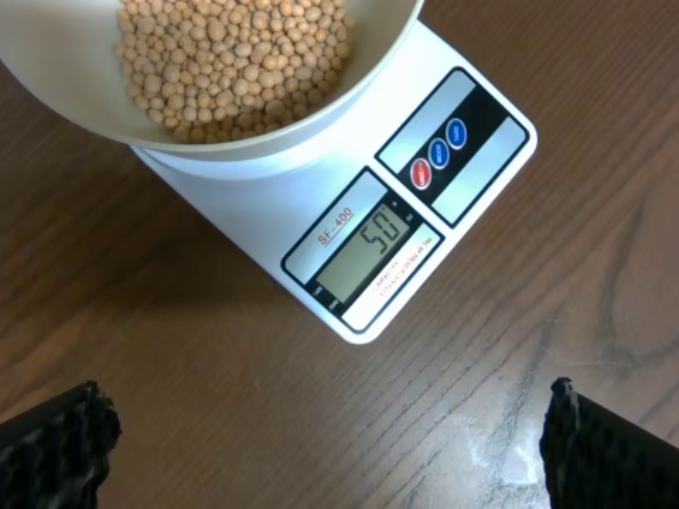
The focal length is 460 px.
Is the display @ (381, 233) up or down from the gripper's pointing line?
Go down.
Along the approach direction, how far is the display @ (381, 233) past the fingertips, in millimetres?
Looks like 148 mm.
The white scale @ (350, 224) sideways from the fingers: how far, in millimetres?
My estimate is 8 mm to the right.
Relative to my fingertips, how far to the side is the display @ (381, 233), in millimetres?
That's 25 mm to the right.
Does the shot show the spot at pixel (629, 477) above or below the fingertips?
In the shot, the spot at pixel (629, 477) is below the fingertips.
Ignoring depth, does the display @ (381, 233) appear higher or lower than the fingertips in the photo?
The display @ (381, 233) is higher in the photo.
